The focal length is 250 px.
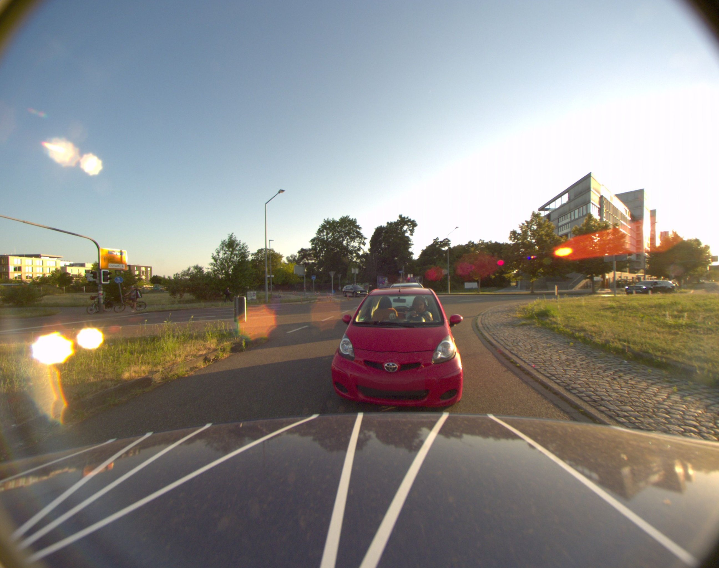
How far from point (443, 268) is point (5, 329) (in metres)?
58.7

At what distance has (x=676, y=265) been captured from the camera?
4412cm

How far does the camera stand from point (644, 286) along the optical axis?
1137 inches

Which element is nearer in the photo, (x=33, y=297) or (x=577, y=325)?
(x=577, y=325)

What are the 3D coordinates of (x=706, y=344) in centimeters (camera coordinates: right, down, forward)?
(692, 115, 506)

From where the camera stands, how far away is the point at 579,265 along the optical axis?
41.3 meters

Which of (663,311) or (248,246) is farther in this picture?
(248,246)

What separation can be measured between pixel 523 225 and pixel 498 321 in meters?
41.4

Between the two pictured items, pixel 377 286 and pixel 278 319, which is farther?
pixel 377 286

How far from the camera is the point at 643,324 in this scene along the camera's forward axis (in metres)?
7.30

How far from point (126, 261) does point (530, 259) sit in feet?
157

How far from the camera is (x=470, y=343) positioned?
6.80m

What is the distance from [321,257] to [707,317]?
228ft

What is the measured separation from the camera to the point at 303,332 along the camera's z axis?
9107 millimetres

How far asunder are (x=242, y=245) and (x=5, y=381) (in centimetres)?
2762

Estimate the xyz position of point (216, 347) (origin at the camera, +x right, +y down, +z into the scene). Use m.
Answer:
(-3.61, 1.50, 6.32)

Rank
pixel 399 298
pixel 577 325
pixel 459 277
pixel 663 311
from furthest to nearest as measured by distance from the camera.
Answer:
pixel 459 277 → pixel 663 311 → pixel 577 325 → pixel 399 298

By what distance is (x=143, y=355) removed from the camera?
5.53 m

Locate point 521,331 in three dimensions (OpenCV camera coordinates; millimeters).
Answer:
(4941, 1355, 7762)

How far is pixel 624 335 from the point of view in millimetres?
6252

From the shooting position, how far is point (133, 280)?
25401 millimetres

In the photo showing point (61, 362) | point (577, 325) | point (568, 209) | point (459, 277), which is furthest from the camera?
point (568, 209)

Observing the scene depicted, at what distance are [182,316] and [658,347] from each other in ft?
64.9
